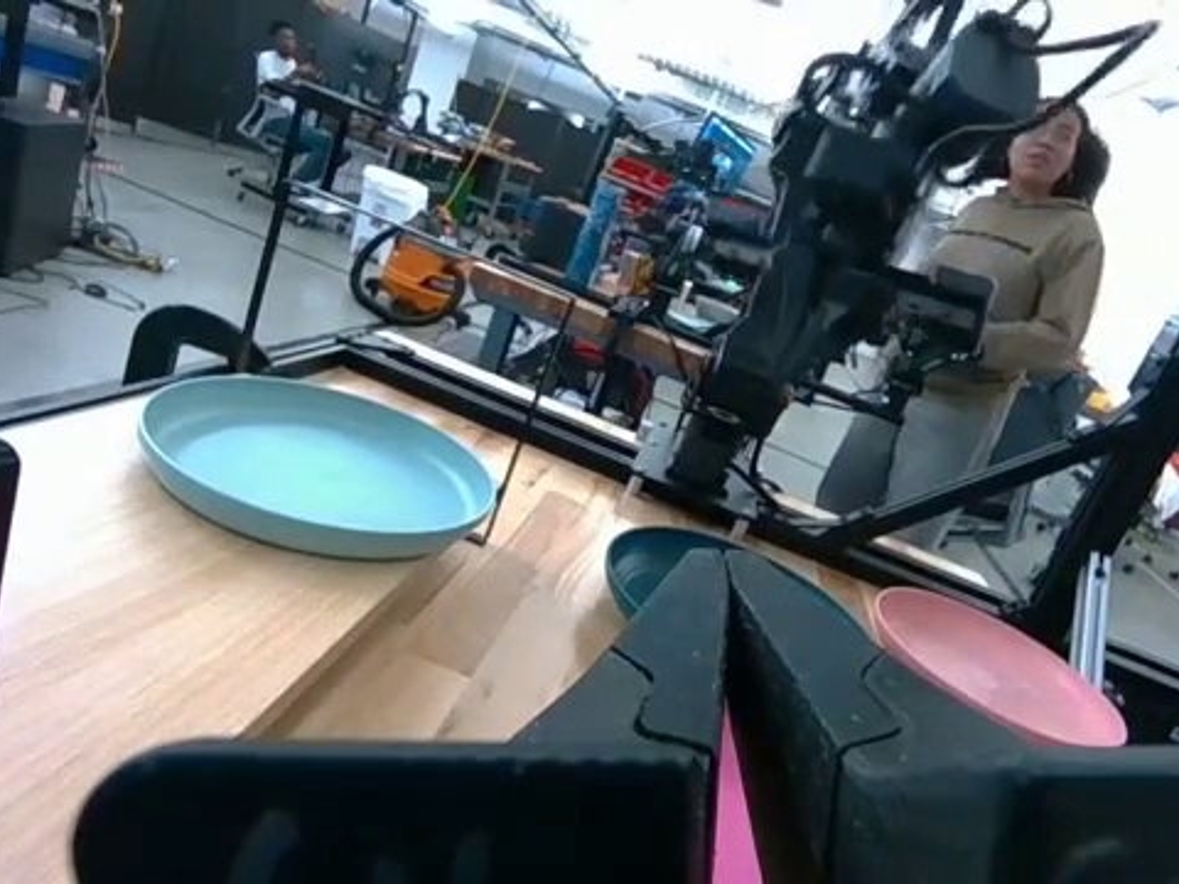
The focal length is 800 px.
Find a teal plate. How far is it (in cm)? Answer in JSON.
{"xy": [318, 470], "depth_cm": 45.6}
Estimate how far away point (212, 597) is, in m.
0.346
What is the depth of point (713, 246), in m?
0.528
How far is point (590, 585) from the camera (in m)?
0.568
